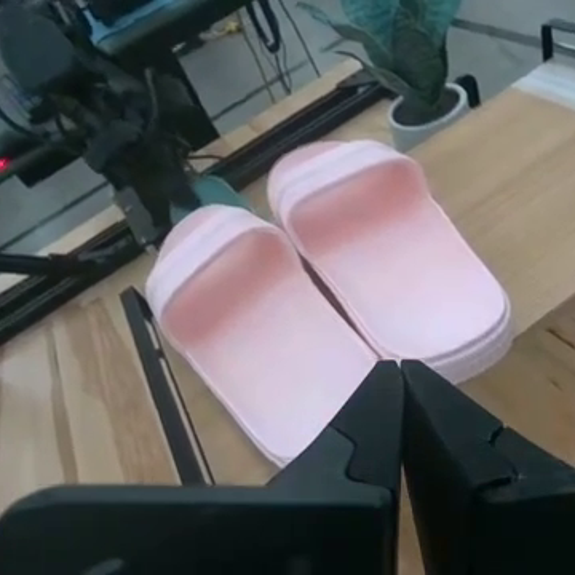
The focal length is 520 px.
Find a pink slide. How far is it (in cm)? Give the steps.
Location: (281, 360)
Edges: (198, 372), (309, 279)
Span in pixels = √((309 − 198)² + (372 − 279)²) = 145 px
True span ≈ 8.4 cm
Distance = focal length × true span ÷ span in pixels = 520 × 8.4 ÷ 145 = 30.1 cm
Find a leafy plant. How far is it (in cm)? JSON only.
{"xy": [396, 26], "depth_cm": 51.5}
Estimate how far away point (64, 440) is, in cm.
54.7
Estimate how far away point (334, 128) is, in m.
0.787
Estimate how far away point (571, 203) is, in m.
0.336
